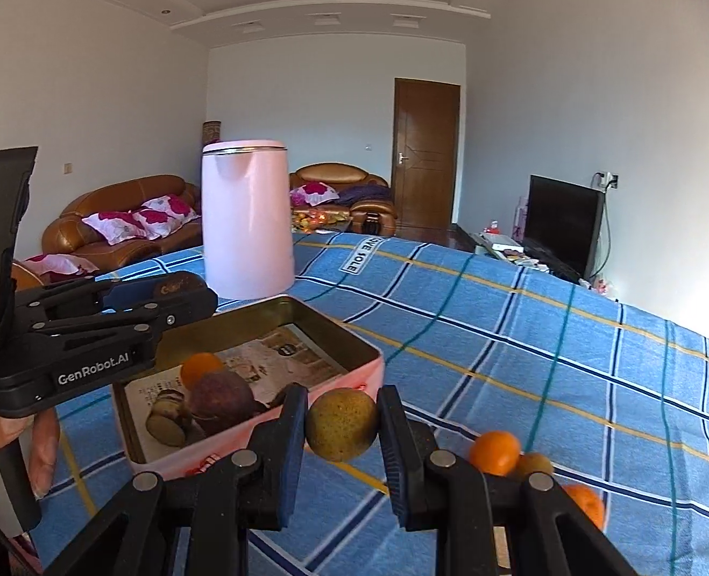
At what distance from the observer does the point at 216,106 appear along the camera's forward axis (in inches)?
150.43

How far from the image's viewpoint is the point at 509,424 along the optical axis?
235 mm

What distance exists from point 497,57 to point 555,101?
4.436 feet

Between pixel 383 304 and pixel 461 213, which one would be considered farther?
pixel 461 213

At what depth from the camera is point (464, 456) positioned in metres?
0.21

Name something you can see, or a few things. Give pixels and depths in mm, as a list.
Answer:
- yellow-green speckled round fruit [342, 425]: 101 mm

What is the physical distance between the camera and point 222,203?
39.5 centimetres

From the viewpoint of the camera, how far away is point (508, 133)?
2.57 metres

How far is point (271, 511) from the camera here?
0.06 meters

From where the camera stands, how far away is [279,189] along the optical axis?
426 millimetres

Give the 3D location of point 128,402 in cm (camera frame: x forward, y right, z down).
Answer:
(22.7, -19.7, 9.7)

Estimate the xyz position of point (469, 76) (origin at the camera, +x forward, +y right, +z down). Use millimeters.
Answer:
(3509, 1525, -2790)

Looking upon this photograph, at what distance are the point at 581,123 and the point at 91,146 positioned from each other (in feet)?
12.45

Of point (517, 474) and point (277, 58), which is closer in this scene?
point (517, 474)

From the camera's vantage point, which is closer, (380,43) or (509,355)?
(509,355)

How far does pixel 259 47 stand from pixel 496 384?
16.109ft

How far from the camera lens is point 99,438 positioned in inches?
7.26

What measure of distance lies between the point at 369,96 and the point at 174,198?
2.73 m
